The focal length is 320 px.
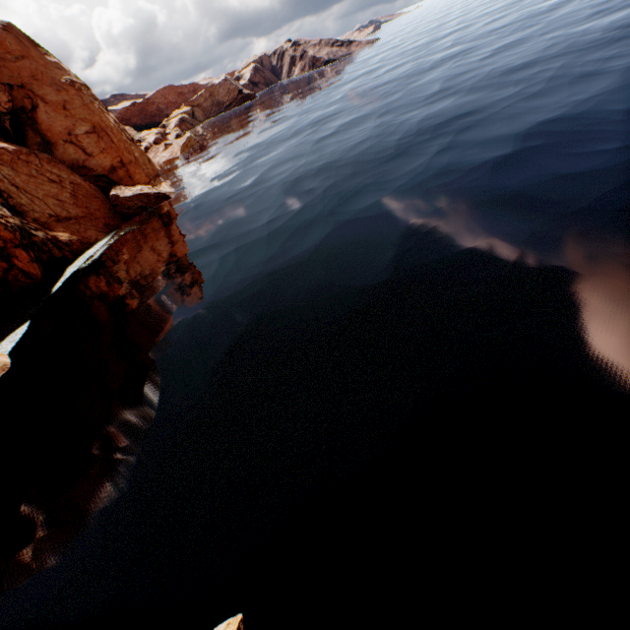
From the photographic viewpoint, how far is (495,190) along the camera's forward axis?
44.1 feet

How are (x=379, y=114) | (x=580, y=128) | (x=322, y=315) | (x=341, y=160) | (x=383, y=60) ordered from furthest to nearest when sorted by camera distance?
(x=383, y=60)
(x=379, y=114)
(x=341, y=160)
(x=580, y=128)
(x=322, y=315)

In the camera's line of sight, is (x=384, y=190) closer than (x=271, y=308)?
No

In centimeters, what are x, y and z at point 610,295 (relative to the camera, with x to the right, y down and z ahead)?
(750, -49, 798)

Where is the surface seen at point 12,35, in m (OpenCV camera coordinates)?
(-31.17, -28.74, 32.44)

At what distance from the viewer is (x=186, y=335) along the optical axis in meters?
13.0

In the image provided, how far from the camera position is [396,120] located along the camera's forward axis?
2659 centimetres

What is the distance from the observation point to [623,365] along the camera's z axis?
6.70 metres

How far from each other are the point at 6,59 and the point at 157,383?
139 feet

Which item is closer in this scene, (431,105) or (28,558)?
(28,558)

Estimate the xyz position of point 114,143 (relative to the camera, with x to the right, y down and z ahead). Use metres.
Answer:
(-23.77, -20.38, 37.38)

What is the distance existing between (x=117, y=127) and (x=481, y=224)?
151ft

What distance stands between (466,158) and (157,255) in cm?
1955

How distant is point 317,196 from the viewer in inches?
776

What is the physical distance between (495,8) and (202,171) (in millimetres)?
73154

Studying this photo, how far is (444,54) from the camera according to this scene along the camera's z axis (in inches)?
1700

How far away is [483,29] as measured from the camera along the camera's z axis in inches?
1925

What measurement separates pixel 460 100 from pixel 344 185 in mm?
14083

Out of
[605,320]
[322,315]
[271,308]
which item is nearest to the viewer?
[605,320]

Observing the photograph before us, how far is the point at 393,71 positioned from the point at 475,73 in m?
22.7

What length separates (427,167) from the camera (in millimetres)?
17453

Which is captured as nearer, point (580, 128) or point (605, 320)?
point (605, 320)

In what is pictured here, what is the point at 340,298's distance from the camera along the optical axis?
11.5 metres
